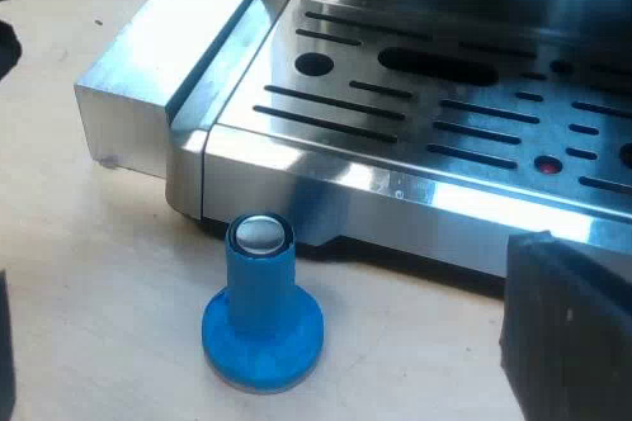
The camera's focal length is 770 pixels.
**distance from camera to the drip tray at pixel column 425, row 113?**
Looks like 34.6 cm.

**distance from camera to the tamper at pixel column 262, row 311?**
Looks like 29.4 cm.

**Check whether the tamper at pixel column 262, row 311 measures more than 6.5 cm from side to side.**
no

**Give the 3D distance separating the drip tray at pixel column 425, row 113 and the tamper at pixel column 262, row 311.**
It's about 11.9 cm.

